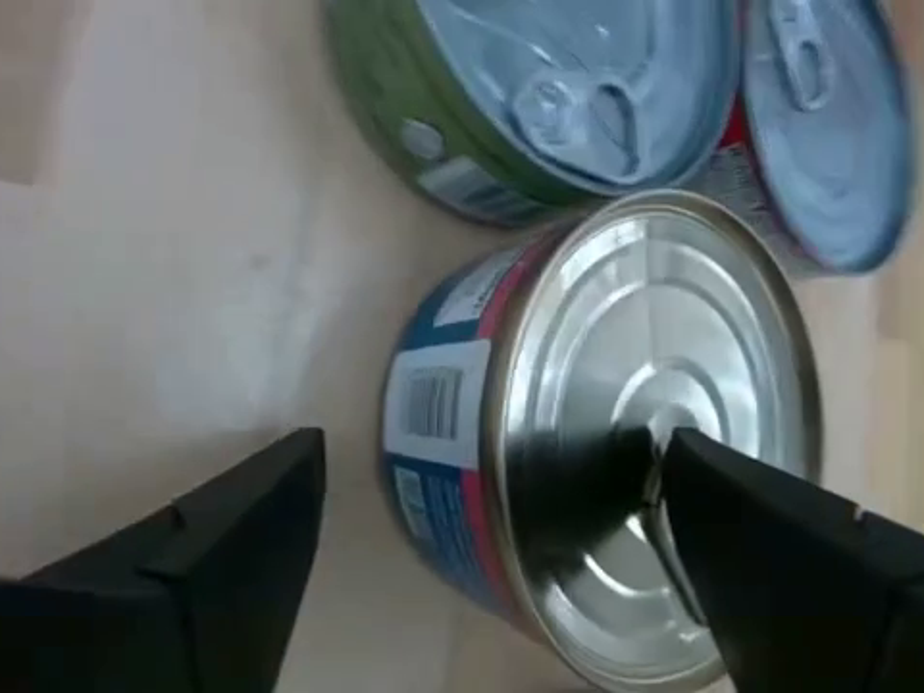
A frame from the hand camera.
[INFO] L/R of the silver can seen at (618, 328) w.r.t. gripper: Right.
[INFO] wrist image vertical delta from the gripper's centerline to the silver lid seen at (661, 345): 21 millimetres up.
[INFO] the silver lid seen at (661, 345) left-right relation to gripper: Right.
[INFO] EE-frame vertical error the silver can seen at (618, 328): 25 millimetres up.
